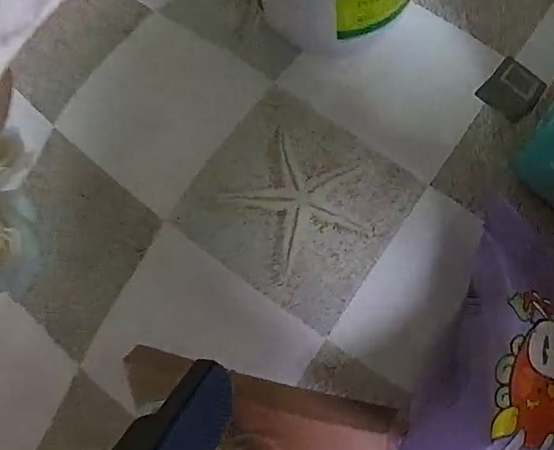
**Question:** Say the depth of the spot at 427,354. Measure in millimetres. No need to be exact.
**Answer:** about 143mm

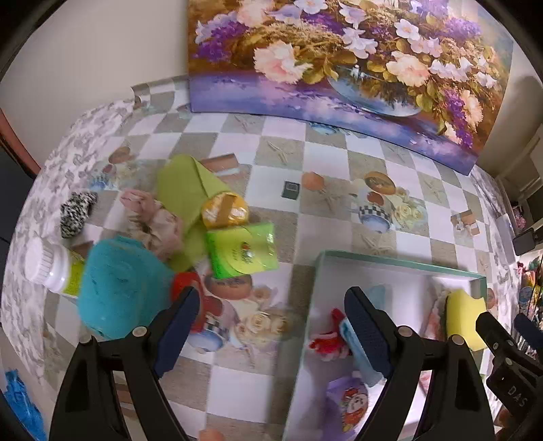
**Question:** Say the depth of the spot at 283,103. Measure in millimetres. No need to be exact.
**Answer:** about 288mm

